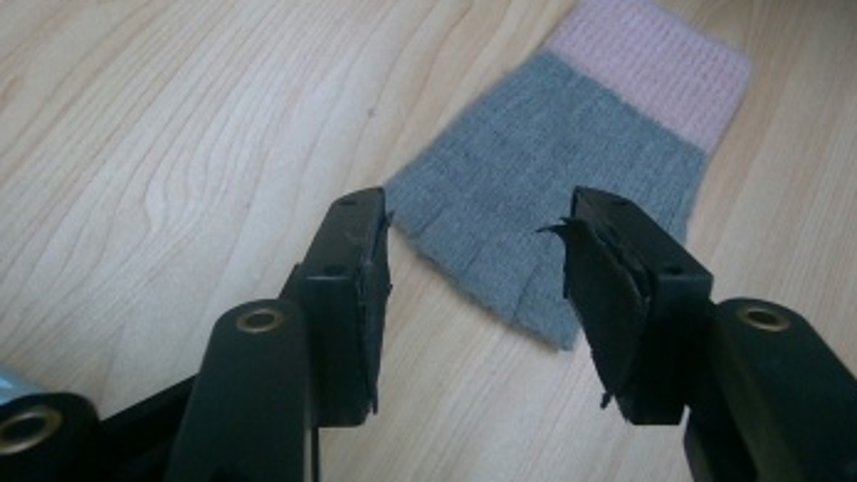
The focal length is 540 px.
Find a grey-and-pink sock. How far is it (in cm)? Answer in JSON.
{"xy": [606, 117], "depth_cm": 23.4}
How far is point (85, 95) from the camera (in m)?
0.209
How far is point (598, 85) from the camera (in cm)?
23.8
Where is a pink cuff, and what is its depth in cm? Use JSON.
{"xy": [673, 72], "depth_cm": 24.9}
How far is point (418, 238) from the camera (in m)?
0.206
